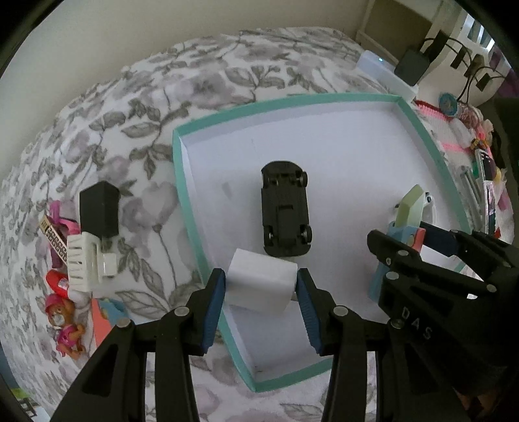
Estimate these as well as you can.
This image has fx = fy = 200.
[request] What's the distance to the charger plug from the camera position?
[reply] About 10.5 cm.
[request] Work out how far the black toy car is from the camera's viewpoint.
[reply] About 14.0 cm.
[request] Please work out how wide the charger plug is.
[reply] About 3.9 cm.
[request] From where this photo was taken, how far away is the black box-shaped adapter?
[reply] About 14.0 cm.
